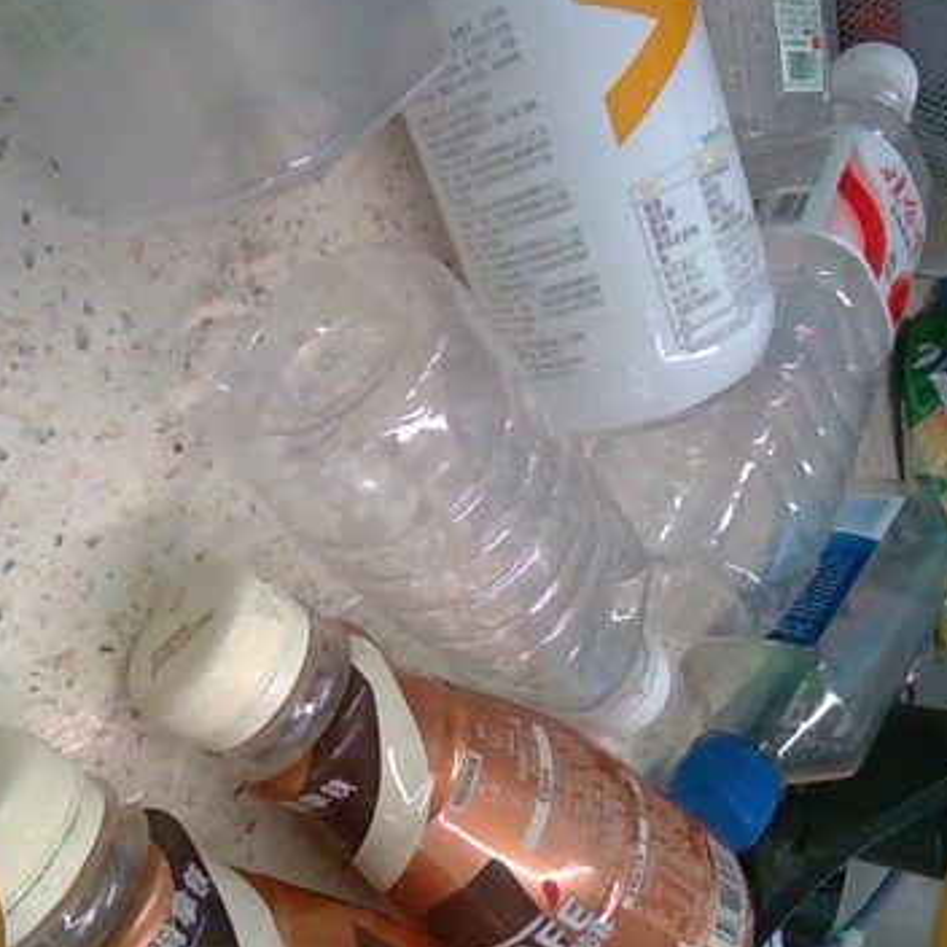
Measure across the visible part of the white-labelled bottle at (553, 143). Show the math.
Real size ≈ 6.2 cm
Edges: (430, 175), (722, 100)
Apparent size = √((722 − 430)² + (175 − 100)²) = 301 px
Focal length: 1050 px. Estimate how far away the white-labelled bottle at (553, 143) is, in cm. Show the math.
Depth = focal length × real size / apparent size = 1050 × 6.2 / 301 = 21.6 cm
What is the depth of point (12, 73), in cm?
16.2
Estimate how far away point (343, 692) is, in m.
0.190
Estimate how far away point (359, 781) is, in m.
0.193
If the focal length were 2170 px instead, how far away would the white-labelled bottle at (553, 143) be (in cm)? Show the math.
Depth = focal length × real size / apparent size = 2170 × 6.2 / 301 = 44.7 cm
